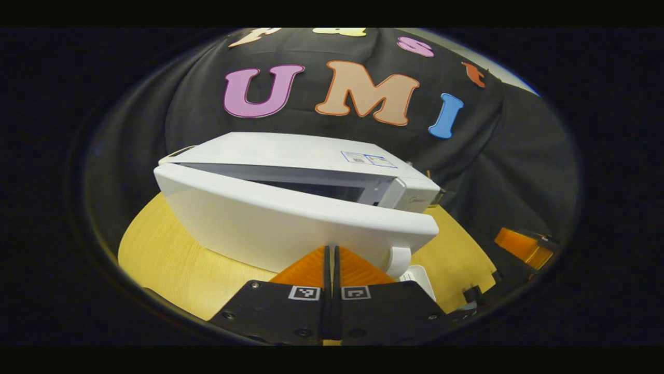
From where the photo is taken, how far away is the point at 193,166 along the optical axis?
6.63 inches

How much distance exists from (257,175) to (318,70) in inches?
20.31

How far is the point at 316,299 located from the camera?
0.065 metres

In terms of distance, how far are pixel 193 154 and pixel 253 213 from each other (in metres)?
0.177

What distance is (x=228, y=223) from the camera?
150mm

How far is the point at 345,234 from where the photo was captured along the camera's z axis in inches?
5.37

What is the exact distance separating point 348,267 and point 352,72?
25.51 inches

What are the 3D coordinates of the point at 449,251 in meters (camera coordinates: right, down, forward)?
(0.382, 0.224, 0.401)

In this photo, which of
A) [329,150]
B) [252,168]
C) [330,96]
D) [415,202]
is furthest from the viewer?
[330,96]

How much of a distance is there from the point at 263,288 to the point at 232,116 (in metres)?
0.665

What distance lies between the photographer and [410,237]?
138 mm

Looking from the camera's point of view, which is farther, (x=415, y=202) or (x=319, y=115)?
(x=319, y=115)

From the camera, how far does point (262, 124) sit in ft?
1.759

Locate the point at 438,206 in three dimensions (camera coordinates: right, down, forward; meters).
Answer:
(0.493, 0.089, 0.649)

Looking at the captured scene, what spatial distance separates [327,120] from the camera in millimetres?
557

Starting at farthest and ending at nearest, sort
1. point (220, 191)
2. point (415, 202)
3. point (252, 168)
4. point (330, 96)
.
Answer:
point (330, 96), point (415, 202), point (252, 168), point (220, 191)

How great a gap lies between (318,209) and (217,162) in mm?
158

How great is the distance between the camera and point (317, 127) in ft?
1.869

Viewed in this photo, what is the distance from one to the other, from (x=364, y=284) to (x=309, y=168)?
166 mm

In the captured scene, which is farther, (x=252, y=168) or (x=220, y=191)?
(x=252, y=168)

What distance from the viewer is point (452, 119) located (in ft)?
1.861

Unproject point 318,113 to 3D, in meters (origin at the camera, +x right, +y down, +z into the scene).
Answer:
(-0.047, -0.311, 0.536)

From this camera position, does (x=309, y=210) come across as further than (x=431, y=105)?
No
